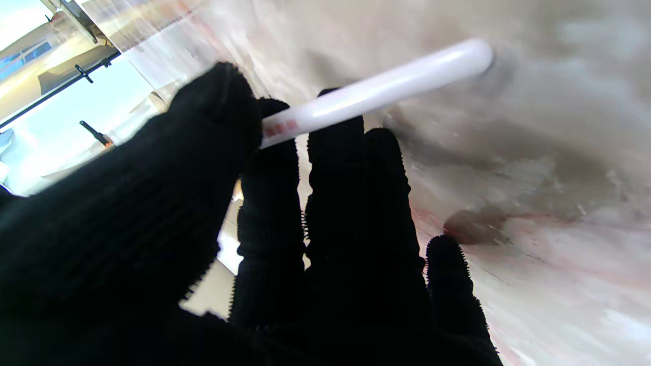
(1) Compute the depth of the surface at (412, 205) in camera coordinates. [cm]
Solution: 15.5 cm
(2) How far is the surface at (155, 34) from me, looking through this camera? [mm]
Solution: 278 mm
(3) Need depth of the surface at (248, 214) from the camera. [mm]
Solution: 117 mm
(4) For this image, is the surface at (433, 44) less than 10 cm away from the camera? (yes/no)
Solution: yes
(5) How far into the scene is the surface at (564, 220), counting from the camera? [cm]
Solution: 8.8 cm
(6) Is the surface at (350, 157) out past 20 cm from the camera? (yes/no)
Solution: no
